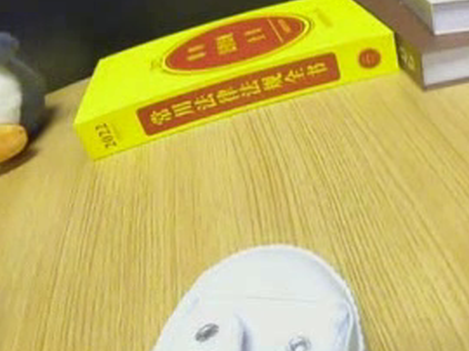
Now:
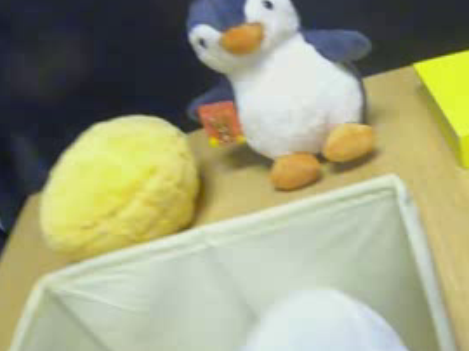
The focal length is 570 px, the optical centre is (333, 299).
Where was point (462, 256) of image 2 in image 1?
[36, 251]
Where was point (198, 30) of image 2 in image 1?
out of view
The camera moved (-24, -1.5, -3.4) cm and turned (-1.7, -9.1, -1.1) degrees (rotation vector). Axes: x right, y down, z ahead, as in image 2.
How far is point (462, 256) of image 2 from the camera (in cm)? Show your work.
Match in image 1: (36, 251)
Lens distortion: too large to triangulate
Depth ≈ 41.3 cm
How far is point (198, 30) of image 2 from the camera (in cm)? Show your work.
Match in image 1: out of view, so can't triangulate
Depth ≈ 44.1 cm
